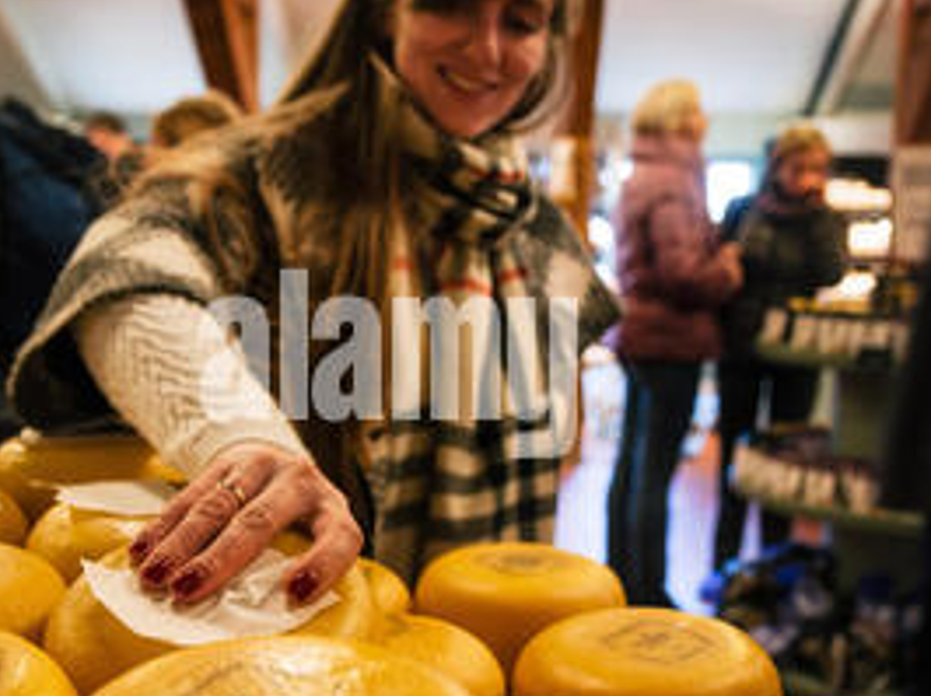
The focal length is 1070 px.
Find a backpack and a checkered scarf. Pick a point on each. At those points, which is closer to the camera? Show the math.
Backpack: at (33, 211), depth ≈ 194.4 cm
Checkered scarf: at (460, 267), depth ≈ 156.0 cm
Compare the depths: 156.0 < 194.4
Closer to the camera: checkered scarf
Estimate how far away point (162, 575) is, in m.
0.79
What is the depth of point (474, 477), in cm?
151.4
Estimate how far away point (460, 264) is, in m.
1.56
